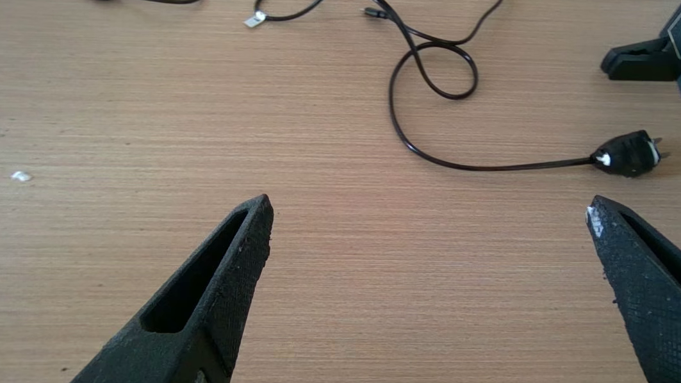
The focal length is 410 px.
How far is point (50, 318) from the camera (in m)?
0.237
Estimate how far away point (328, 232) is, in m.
0.267
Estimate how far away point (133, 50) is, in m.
0.332
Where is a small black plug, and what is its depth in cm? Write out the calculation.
Pixel: (628, 156)
Edges: (594, 165), (657, 148)
Apparent span = sqrt((657 - 594)^2 + (165 - 148)^2) = 65 px
Real span: about 4.3 cm
Distance from the camera = focal length * real span / apparent span = 410 * 4.3 / 65 = 27.1 cm
